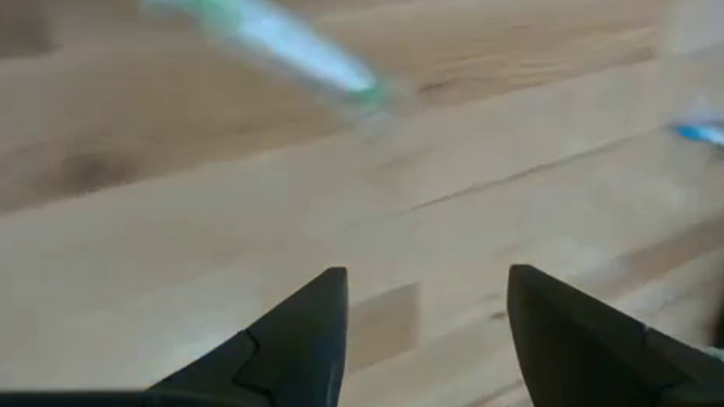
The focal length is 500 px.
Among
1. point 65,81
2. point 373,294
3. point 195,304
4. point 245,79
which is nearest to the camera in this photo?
point 65,81

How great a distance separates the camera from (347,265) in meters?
0.224

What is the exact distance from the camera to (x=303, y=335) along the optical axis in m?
0.073

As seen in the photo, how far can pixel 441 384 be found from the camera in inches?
11.89

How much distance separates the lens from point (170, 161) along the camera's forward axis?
167mm

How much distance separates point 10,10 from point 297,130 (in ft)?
0.286

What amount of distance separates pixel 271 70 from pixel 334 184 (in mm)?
53

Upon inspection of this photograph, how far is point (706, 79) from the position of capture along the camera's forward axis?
0.908ft

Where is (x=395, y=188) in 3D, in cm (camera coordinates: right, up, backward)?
(1.4, 0.7, -21.4)

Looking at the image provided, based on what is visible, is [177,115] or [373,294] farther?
[373,294]

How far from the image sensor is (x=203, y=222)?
0.183 meters

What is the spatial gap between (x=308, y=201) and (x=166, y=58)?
73 millimetres

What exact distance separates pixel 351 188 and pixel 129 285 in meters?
0.089

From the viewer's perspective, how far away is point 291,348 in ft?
0.226

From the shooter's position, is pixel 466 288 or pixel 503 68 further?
pixel 466 288

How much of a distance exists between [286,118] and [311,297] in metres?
0.103

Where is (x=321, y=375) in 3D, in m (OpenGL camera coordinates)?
(-0.006, -0.027, -0.079)

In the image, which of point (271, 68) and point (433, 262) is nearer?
point (271, 68)

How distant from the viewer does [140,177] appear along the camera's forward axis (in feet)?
0.543

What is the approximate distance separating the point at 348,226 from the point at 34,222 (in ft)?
0.360

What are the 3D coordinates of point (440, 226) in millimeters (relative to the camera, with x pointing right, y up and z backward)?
(37, -11, -237)

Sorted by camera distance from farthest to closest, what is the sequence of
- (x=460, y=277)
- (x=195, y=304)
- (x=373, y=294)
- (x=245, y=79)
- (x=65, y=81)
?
(x=460, y=277) > (x=373, y=294) > (x=195, y=304) > (x=245, y=79) > (x=65, y=81)

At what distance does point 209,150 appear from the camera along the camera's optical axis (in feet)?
0.562
